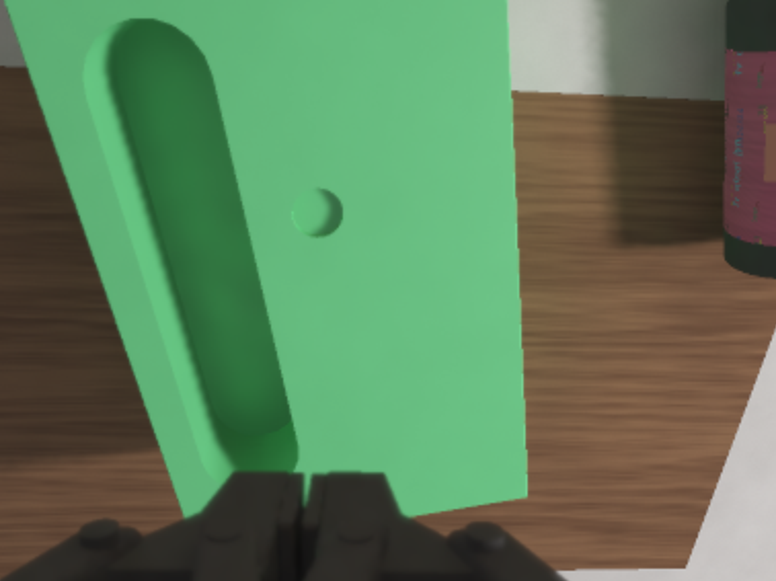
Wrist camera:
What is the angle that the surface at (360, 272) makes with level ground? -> Approximately 0°
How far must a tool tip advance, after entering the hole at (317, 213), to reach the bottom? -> Approximately 0.003 m
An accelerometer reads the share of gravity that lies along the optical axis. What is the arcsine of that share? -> Approximately 65°
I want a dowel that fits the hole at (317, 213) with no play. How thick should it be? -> Approximately 0.017 m
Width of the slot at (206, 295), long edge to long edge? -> Approximately 0.038 m
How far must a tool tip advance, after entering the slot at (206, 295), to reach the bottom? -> Approximately 0.037 m
